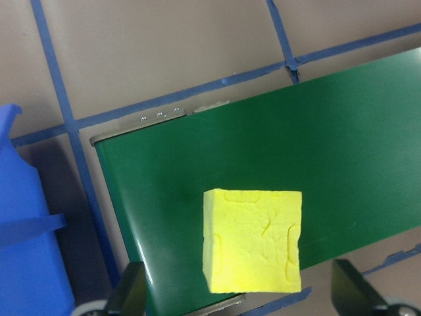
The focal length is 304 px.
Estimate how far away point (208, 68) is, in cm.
32.4
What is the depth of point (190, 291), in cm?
23.5
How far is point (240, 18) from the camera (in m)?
0.332
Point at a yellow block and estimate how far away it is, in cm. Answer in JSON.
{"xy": [251, 240], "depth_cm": 17.3}
